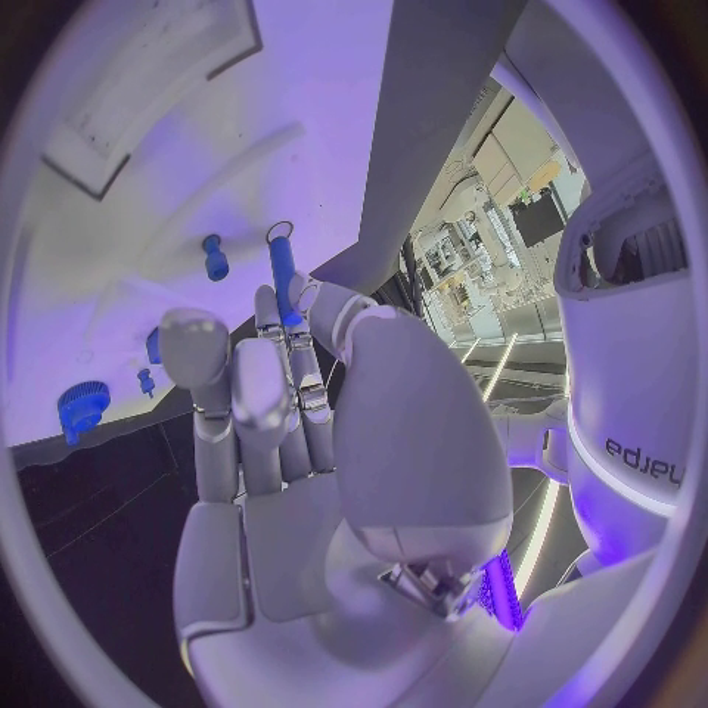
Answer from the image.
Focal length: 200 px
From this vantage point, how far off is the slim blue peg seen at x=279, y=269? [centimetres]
13.6 cm.

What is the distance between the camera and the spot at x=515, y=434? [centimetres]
30.0 cm.

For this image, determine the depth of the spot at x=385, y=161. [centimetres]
13.9 cm.

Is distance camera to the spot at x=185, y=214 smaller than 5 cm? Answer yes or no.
No.

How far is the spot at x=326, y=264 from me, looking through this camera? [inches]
9.9 in.

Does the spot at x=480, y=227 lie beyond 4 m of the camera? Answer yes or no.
No.

